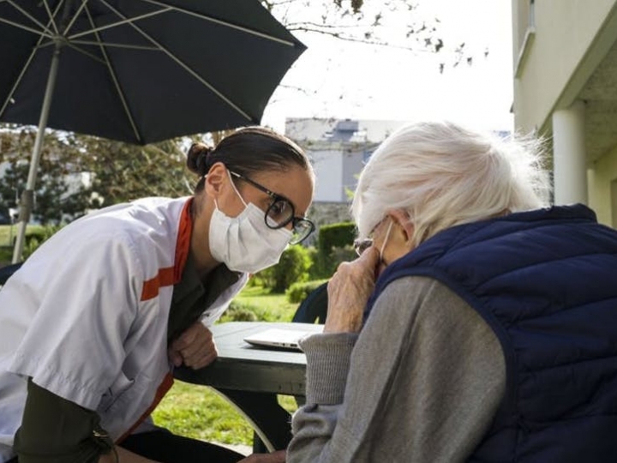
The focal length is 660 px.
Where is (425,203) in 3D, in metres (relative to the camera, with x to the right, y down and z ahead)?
(0.24, -0.06, 1.33)

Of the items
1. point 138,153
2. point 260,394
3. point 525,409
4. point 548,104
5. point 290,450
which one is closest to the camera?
point 525,409

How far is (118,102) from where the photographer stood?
14.2ft

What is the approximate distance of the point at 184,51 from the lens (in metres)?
3.84

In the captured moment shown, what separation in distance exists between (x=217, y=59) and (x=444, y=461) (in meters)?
3.09

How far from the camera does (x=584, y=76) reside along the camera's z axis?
589cm

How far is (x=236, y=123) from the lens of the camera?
3.94 meters

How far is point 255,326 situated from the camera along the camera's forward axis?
3104 mm

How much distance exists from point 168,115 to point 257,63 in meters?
0.78

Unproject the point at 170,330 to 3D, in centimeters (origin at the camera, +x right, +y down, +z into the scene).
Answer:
(-43, 31, 202)

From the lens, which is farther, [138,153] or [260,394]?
[138,153]

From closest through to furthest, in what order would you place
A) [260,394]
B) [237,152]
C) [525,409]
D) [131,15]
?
[525,409] < [237,152] < [260,394] < [131,15]

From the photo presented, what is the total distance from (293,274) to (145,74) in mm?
12433

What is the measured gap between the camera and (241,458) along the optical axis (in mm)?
2145

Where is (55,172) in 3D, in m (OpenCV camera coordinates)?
(-4.56, -1.06, 11.74)

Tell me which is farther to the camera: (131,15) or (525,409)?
(131,15)

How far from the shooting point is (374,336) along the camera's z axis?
108 centimetres

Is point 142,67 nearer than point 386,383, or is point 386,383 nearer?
point 386,383

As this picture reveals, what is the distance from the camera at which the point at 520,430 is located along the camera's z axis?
3.36ft

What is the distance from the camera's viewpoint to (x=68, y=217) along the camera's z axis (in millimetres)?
33948

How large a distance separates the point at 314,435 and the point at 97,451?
66cm

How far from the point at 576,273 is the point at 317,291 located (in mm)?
2278

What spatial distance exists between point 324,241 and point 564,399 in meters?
18.3
